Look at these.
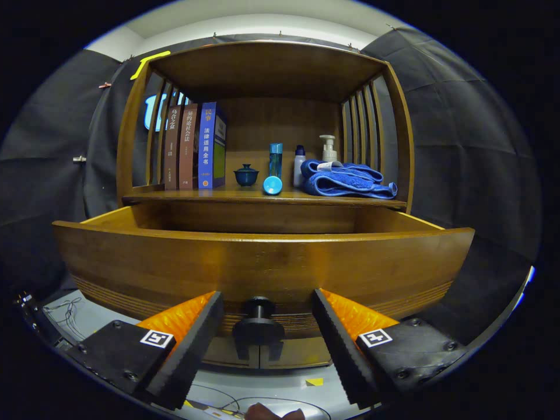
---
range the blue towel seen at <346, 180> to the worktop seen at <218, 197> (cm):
22
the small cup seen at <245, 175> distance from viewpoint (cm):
50
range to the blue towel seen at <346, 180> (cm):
33
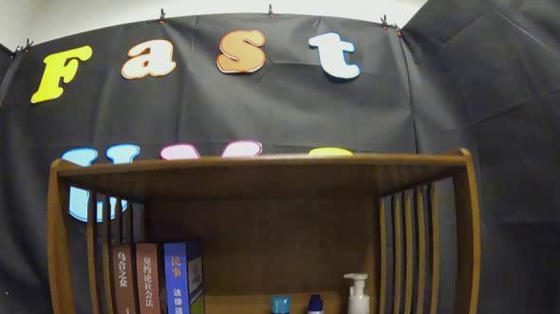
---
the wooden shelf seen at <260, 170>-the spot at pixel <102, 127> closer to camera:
wooden shelf seen at <260, 170>
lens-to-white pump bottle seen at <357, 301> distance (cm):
53
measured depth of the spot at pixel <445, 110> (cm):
111
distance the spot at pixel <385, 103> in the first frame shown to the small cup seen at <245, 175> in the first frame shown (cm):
100
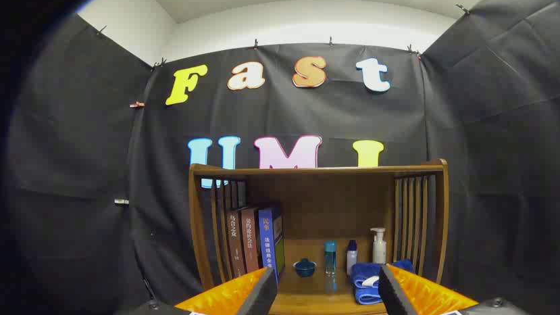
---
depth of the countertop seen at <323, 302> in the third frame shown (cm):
43
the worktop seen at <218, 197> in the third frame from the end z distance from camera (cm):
28
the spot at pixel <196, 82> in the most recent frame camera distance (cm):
130
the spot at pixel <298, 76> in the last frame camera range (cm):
121
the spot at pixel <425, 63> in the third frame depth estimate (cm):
111
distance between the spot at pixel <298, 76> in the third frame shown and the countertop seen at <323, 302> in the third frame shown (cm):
123
